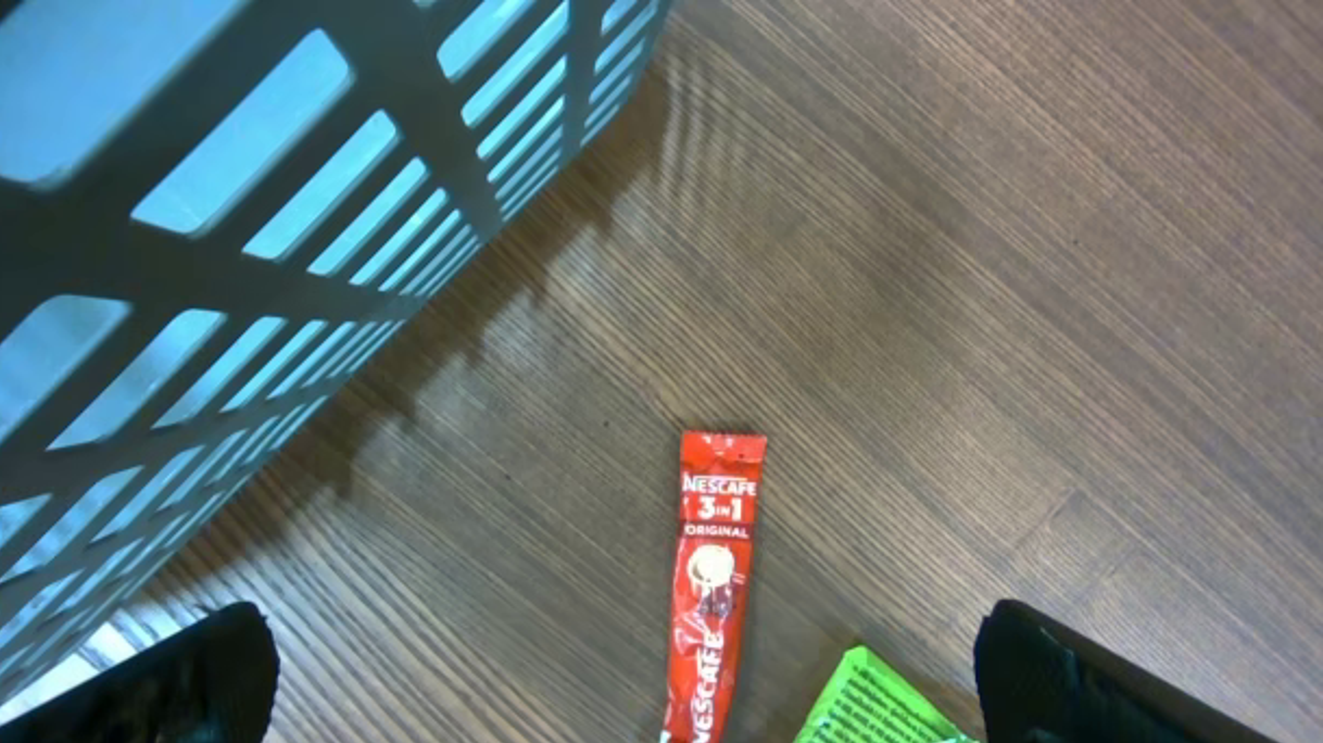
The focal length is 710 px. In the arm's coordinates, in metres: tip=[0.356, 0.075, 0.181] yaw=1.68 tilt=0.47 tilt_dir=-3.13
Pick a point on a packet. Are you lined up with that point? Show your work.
Packet: at (722, 457)
Spot straight below the gripper: (604, 478)
Error right in the picture ~ 0.046 m
Error up in the picture ~ 0.010 m
Picture right, in the arm's axes = (cos(yaw), sin(yaw)) = (cos(1.68), sin(1.68)) = (-0.109, 0.994)
Picture up, in the arm's axes = (-sin(yaw), cos(yaw)) = (-0.994, -0.109)
Move = error right * picture right + error up * picture up = 0.046 * (-0.109, 0.994) + 0.010 * (-0.994, -0.109) = (-0.015, 0.045) m
New position = tip + move = (0.356, 0.075) + (-0.015, 0.045) = (0.341, 0.120) m
Length of the move = sqrt((-0.015)**2 + 0.045**2) = 0.047 m
Lined up (within 0.02 m)? 0.047 >= 0.02, so no
